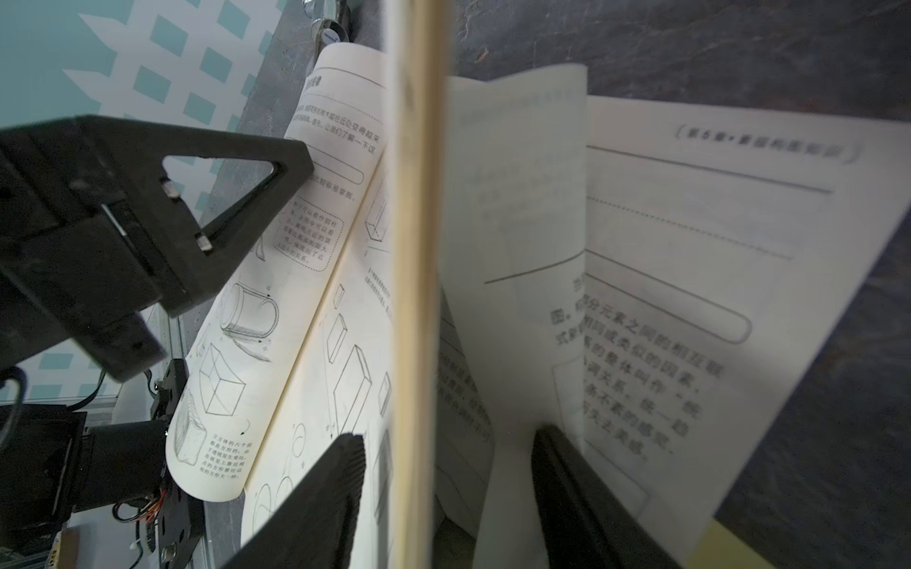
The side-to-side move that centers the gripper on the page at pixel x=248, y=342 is 12.1 centimeters left.
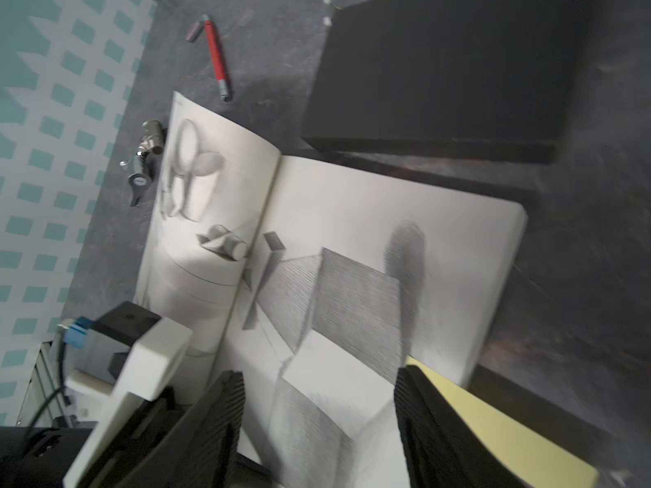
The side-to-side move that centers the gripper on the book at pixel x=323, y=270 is 0.2 centimeters right.
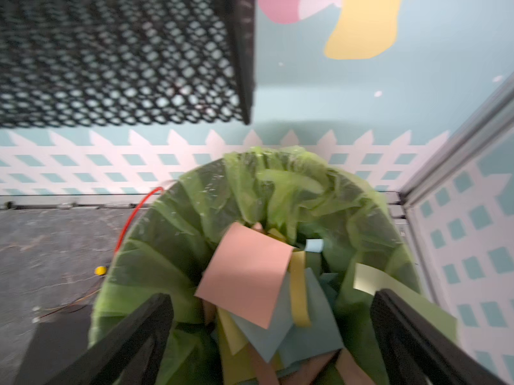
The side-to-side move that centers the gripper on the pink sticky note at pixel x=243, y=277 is 3.0 centimeters left.
